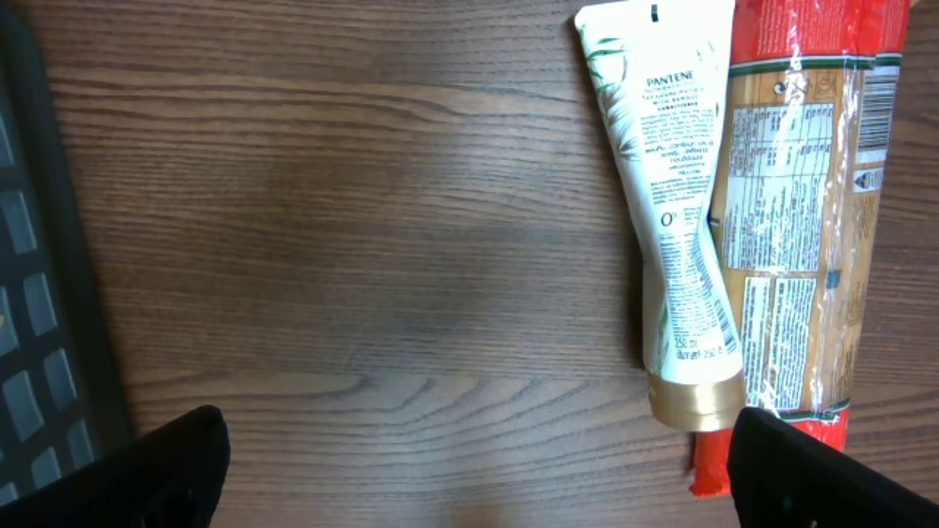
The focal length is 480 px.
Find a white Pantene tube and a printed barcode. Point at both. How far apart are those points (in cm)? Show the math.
White Pantene tube: pixel (656, 43), depth ≈ 22.1 cm
Printed barcode: pixel (878, 96), depth ≈ 22.2 cm
Difference across the image ≈ 10.8 cm
Depth difference = 22.2 - 22.1 = 0.1 cm
Straight-line distance = √(difference across the image² + depth difference²) = √(10.8² + 0.1²) = 10.8 cm
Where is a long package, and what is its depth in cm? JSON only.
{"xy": [816, 49], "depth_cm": 21.8}
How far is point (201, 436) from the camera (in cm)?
8.6
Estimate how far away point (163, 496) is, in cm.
7.7
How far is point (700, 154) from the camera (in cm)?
21.5
